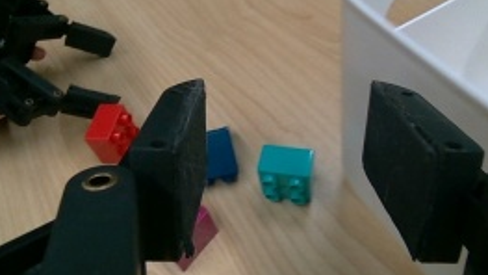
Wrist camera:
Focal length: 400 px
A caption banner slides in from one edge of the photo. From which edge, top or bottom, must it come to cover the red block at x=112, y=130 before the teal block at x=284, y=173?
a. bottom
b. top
b
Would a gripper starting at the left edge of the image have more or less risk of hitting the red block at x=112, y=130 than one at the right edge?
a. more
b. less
a
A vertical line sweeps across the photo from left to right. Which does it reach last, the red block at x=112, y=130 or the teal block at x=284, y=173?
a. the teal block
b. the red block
a
